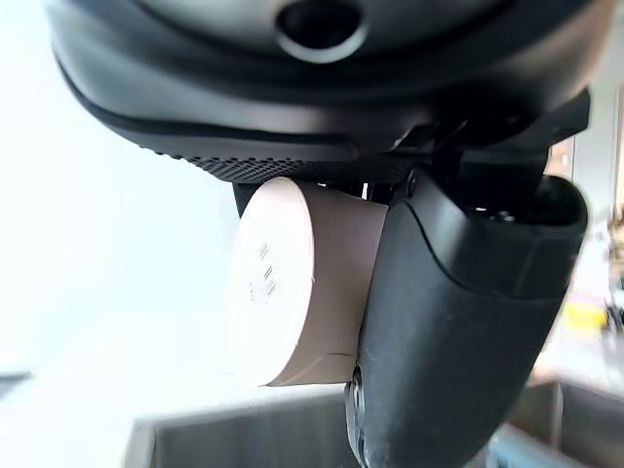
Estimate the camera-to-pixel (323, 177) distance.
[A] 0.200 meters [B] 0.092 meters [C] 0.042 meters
B
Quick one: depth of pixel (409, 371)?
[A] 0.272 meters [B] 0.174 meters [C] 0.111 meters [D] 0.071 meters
D
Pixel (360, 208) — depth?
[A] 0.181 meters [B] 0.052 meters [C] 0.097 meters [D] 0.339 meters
C
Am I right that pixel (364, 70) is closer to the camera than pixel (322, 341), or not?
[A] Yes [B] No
A
